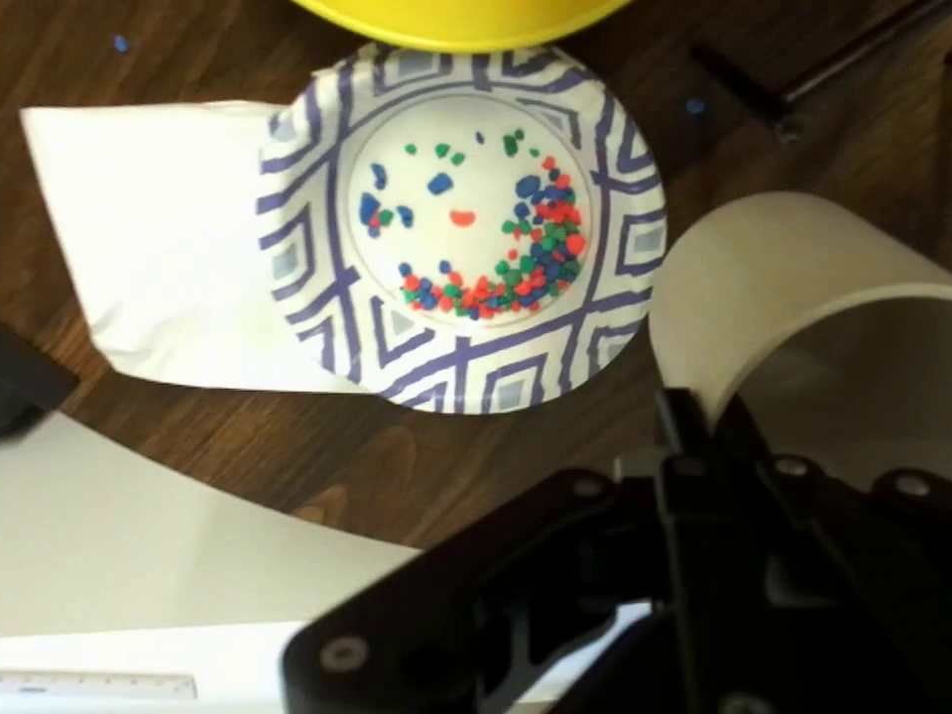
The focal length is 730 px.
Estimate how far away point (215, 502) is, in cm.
86.4
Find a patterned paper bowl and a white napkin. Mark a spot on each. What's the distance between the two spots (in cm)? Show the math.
Patterned paper bowl: pixel (619, 327), depth ~ 29.6 cm
White napkin: pixel (162, 238), depth ~ 29.9 cm
Gap across the image ~ 19.1 cm
Depth gap = 29.9 - 29.6 = 0.3 cm
Distance = sqrt(gap across the image**2 + depth gap**2) = sqrt(19.1**2 + 0.3**2) = 19.1 cm
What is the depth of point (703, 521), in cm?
10.4
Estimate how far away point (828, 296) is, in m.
0.146
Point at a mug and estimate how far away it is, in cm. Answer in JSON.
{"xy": [914, 386], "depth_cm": 20.5}
